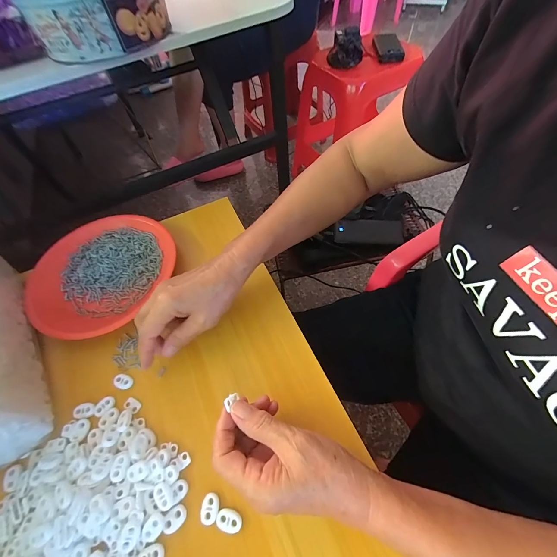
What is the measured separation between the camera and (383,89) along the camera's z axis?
33.56 inches

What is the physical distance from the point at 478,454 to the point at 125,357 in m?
0.428

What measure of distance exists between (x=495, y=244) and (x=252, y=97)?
4.739 feet

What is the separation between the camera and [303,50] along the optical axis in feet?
3.479

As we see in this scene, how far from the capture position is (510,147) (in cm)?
16.5

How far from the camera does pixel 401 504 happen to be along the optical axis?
0.697 feet

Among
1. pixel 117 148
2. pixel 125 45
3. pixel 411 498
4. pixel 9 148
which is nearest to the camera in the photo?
pixel 411 498

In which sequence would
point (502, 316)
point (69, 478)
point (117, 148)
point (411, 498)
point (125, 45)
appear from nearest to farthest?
point (502, 316) → point (411, 498) → point (69, 478) → point (125, 45) → point (117, 148)

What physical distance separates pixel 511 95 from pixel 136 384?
405 millimetres

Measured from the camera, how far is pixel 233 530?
0.806 feet

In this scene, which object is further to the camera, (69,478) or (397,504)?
(69,478)

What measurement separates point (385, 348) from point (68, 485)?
402 mm

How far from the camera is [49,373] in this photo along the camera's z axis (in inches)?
13.81

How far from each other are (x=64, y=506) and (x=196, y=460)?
0.375 feet

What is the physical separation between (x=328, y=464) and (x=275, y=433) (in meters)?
0.046

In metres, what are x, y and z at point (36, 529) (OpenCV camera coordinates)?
(-0.208, 0.216, 0.243)

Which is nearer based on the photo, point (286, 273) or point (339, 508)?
point (339, 508)

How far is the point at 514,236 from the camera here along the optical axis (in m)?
0.183

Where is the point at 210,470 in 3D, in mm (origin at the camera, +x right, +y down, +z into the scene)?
(-65, 185, 272)

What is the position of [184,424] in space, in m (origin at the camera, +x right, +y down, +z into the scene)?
(-0.099, 0.153, 0.297)

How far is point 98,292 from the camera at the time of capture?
0.388 meters

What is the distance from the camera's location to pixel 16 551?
0.246 m
